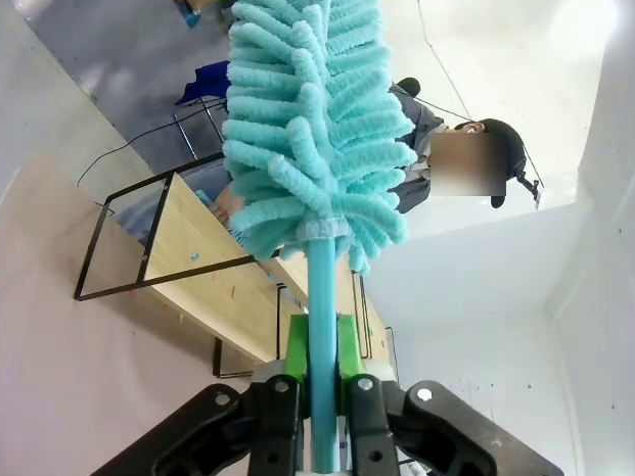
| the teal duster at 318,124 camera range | 0.12 m. |
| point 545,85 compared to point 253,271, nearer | Point 253,271. |
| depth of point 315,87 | 0.11 m. |
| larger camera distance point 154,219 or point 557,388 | Point 557,388. |
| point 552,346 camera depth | 2.97 m. |
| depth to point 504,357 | 3.14 m. |
